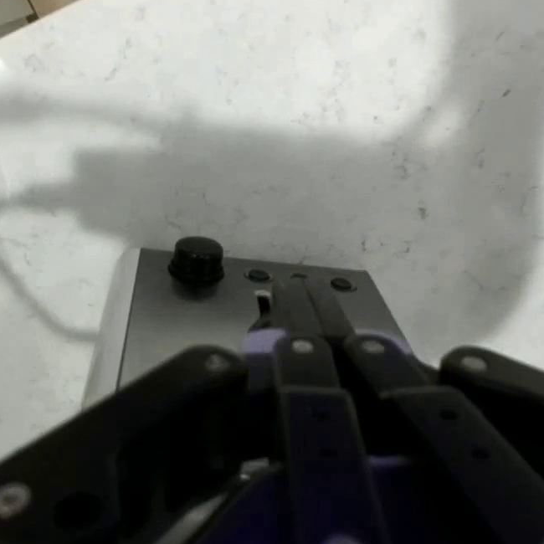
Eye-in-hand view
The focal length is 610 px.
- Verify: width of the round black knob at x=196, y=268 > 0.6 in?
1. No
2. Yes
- 2
